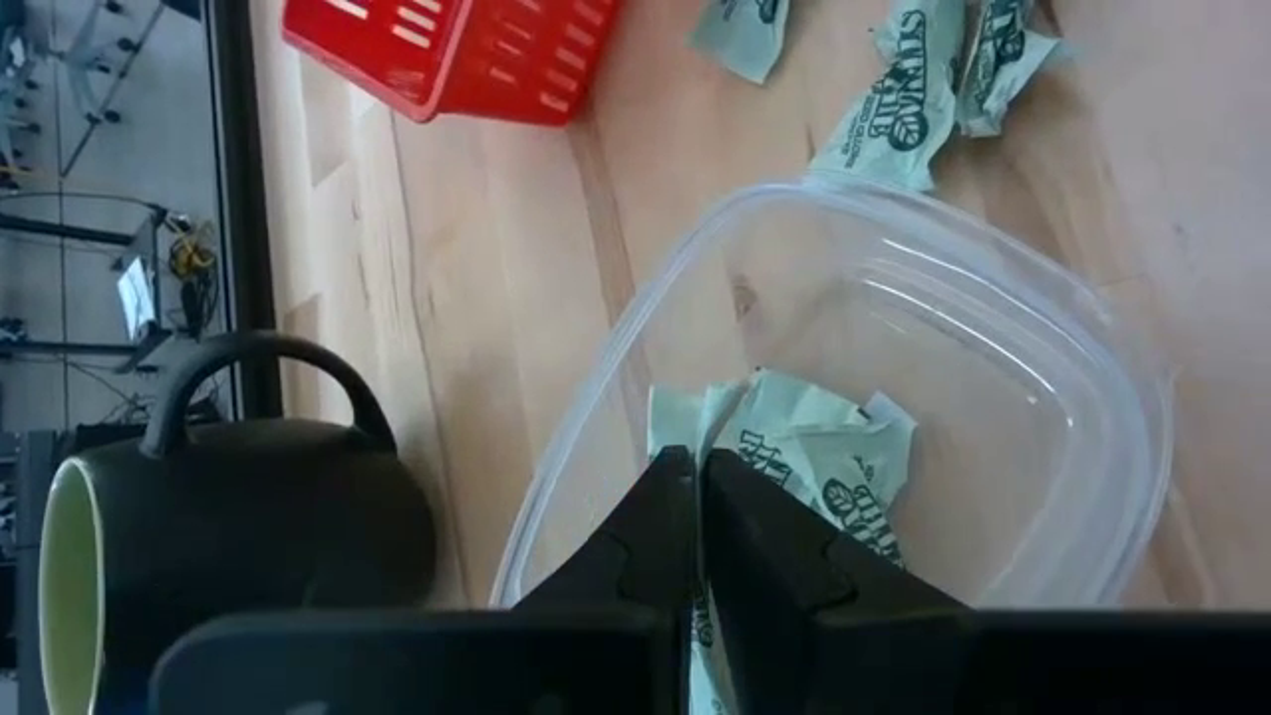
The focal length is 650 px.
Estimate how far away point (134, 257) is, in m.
2.732
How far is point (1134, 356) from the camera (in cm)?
12.2
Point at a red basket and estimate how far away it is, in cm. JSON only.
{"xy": [487, 58], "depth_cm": 17.7}
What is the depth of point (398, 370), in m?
0.275
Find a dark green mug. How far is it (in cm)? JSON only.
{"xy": [263, 515], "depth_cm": 19.6}
